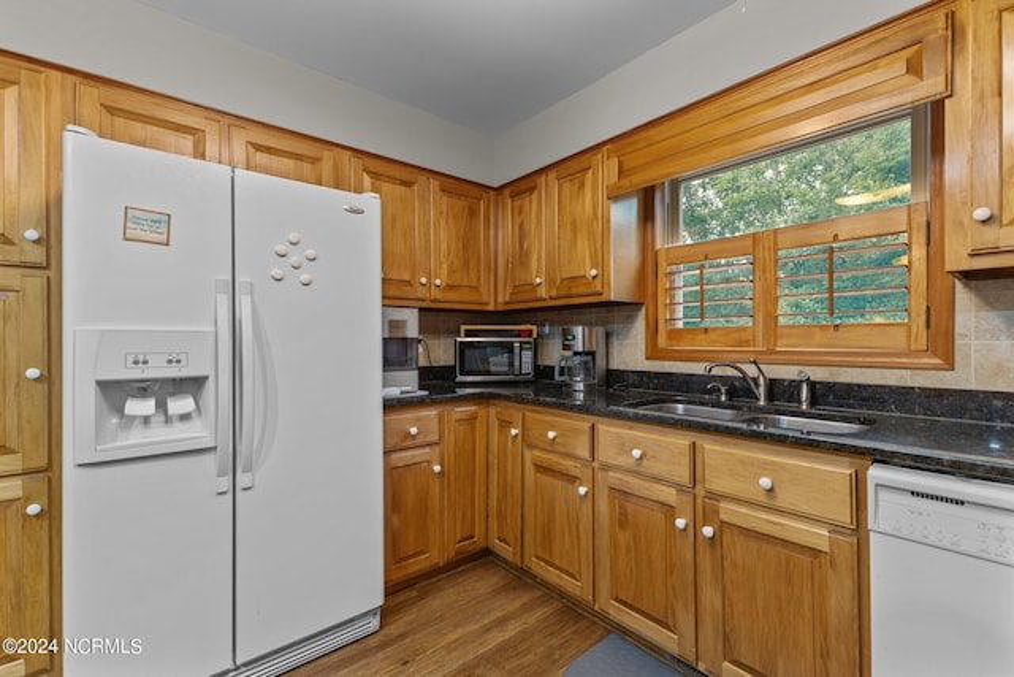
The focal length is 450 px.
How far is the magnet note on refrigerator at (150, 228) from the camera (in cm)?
141.3
